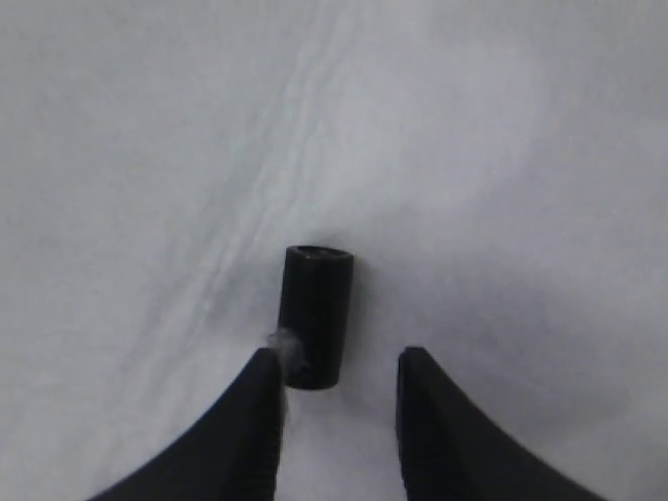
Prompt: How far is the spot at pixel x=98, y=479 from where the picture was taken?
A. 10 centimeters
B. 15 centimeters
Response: B. 15 centimeters

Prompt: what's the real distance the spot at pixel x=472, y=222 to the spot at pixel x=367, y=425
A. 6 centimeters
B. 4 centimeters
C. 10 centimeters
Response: A. 6 centimeters

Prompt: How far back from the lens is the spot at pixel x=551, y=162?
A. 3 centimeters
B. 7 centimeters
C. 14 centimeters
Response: C. 14 centimeters

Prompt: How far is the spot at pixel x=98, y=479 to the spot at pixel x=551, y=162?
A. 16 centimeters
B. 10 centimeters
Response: A. 16 centimeters

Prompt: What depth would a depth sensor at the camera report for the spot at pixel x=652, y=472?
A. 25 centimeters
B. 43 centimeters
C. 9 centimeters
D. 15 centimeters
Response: D. 15 centimeters

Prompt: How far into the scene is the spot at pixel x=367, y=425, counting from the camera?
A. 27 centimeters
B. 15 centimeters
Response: B. 15 centimeters

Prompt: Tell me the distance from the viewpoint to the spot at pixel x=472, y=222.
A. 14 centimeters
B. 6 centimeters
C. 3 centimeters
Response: A. 14 centimeters

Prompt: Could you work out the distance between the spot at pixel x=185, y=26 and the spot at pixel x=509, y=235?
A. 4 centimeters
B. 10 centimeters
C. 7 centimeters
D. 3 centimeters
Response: B. 10 centimeters

